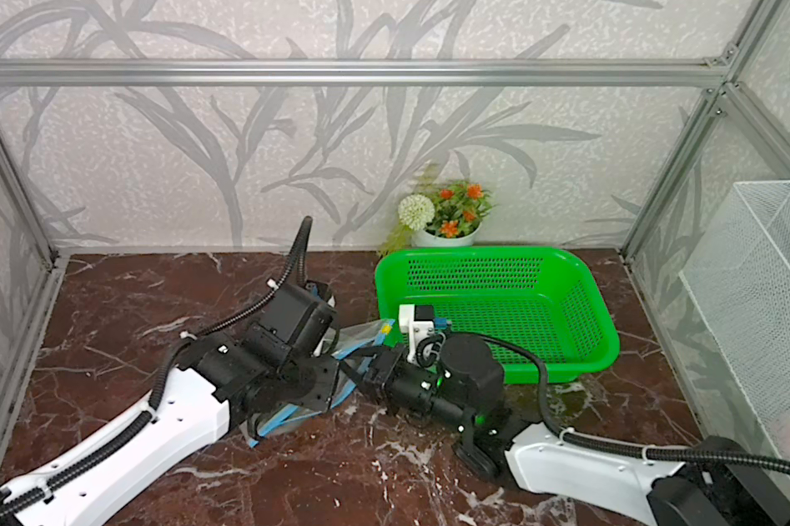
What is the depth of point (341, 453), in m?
0.96
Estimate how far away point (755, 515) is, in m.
0.49
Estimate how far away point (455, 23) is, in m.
0.93
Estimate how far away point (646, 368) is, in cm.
106.4
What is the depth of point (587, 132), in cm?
107.2
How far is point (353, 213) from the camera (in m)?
1.21
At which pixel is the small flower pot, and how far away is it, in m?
(452, 215), 1.092 m
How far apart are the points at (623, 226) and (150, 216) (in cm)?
94.0
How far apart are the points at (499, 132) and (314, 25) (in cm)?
37.3
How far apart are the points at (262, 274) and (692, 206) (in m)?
0.79
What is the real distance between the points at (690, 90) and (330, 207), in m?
0.64
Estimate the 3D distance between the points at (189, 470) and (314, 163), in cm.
57.7
